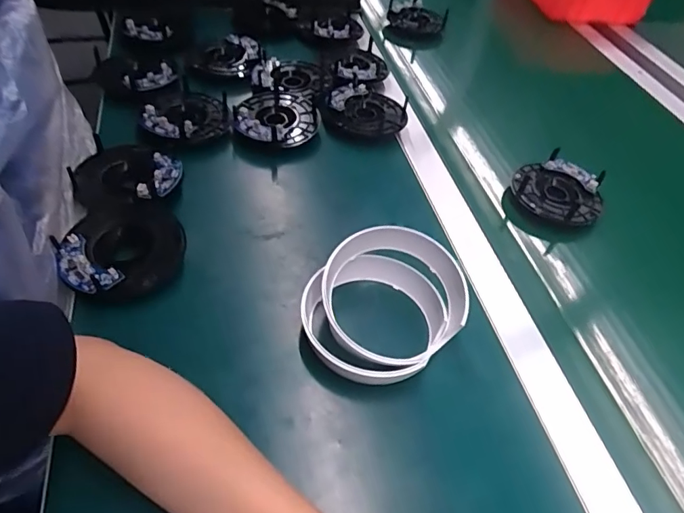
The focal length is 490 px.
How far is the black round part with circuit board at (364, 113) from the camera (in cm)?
62.3
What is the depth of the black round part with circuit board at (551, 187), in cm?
55.4
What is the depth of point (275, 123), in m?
0.579
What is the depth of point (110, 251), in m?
0.417
